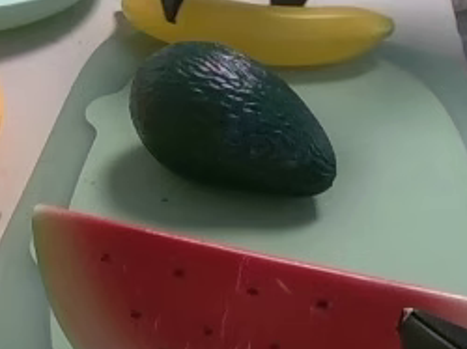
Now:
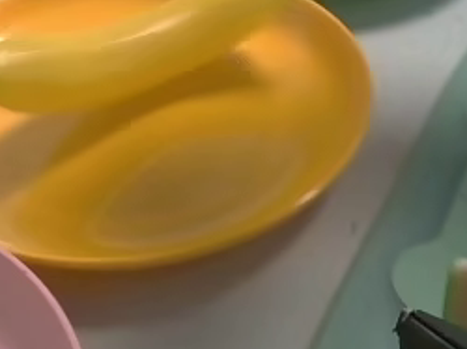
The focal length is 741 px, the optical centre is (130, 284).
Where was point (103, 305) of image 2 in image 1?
out of view
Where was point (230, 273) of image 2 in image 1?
out of view
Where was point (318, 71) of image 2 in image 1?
out of view
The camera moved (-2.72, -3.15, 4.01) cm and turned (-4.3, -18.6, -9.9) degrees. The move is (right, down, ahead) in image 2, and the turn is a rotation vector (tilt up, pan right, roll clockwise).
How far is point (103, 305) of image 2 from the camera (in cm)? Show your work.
Same point in image 1: out of view, so can't triangulate
Depth ≈ 25.7 cm
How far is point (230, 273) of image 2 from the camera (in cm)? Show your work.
Same point in image 1: out of view, so can't triangulate
Depth ≈ 26.1 cm
